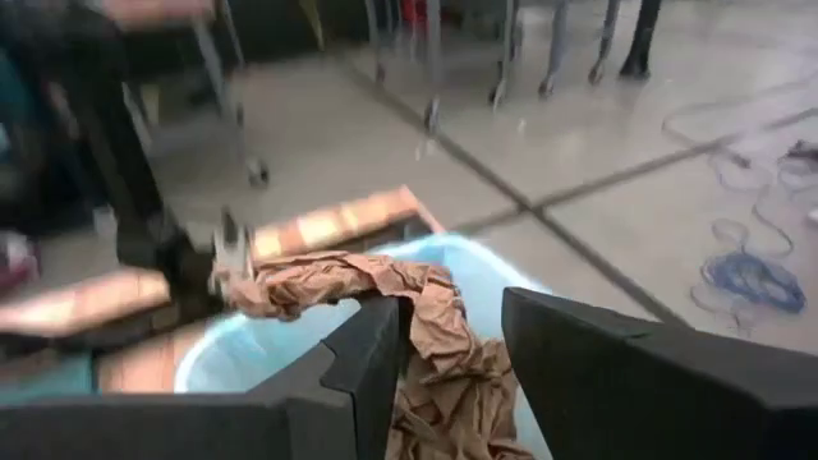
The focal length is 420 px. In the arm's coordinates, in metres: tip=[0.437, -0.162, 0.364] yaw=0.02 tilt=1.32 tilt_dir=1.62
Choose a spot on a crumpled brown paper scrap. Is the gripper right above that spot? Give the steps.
Crumpled brown paper scrap: pixel (435, 320)
Going straight down, the gripper lands at: (451, 311)
Offset right in the image ≈ -0.004 m
Offset up in the image ≈ -0.004 m
Image right, in the arm's axes = (cos(yaw), sin(yaw)) = (cos(0.02), sin(0.02)) = (1.000, 0.020)
Image up, in the arm's axes = (-sin(yaw), cos(yaw)) = (-0.020, 1.000)
Move = offset right · image right + offset up · image up = -0.004 · (1.000, 0.020) + (-0.004) · (-0.020, 1.000) = (-0.004, -0.004) m
Goal = tip + move = (0.437, -0.162) + (-0.004, -0.004) = (0.433, -0.166) m
Distance to move = √((-0.004)² + (-0.004)²) = 0.006 m
Lined up (within 0.02 m)? 0.006 < 0.02, so yes
